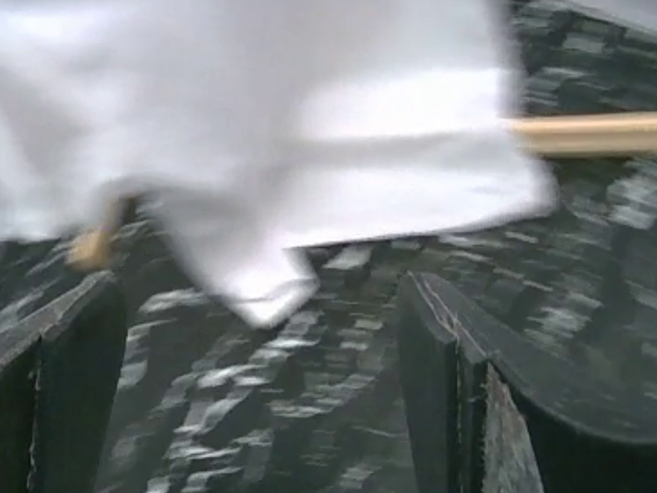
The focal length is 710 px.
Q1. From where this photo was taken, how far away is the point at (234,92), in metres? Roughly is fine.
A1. Looks like 0.53 metres.

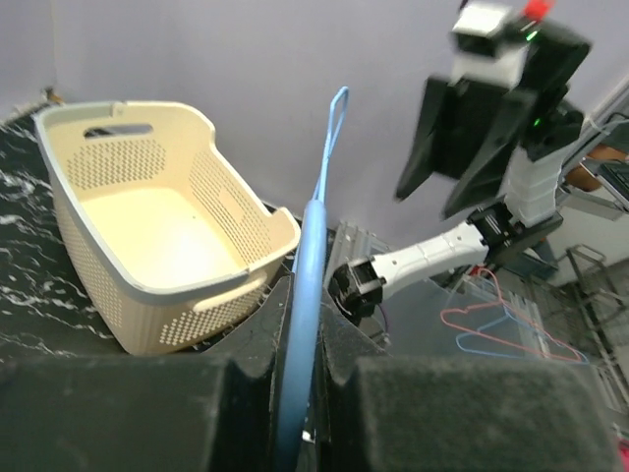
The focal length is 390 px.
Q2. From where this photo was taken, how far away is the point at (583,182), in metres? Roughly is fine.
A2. Looks like 0.73 metres.

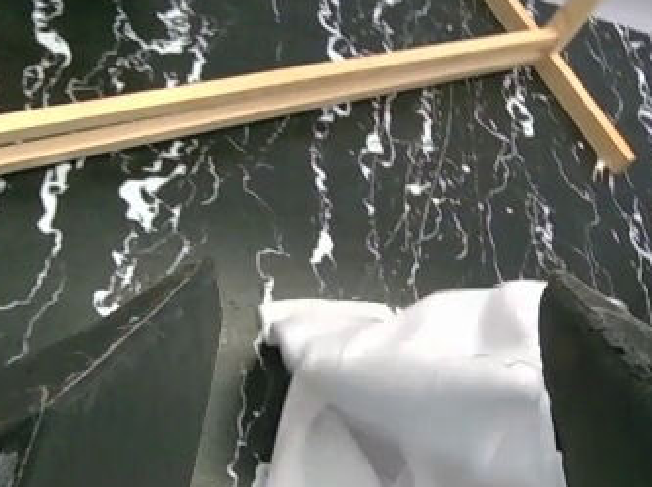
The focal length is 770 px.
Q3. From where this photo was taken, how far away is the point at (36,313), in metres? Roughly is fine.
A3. Looks like 0.45 metres.

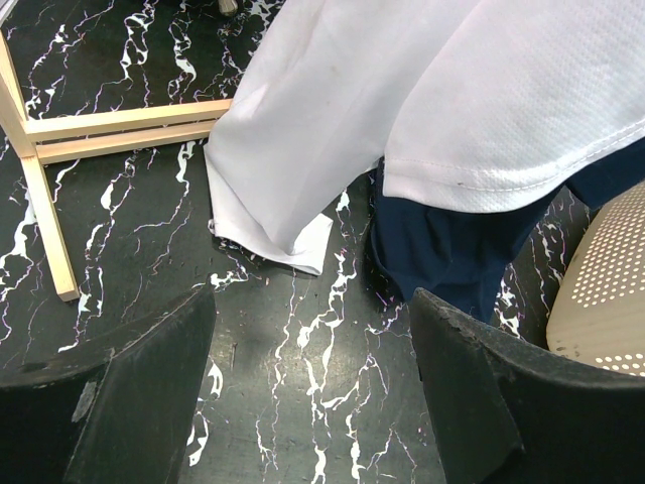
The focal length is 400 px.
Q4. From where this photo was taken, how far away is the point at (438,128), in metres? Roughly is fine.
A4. Looks like 0.14 metres.

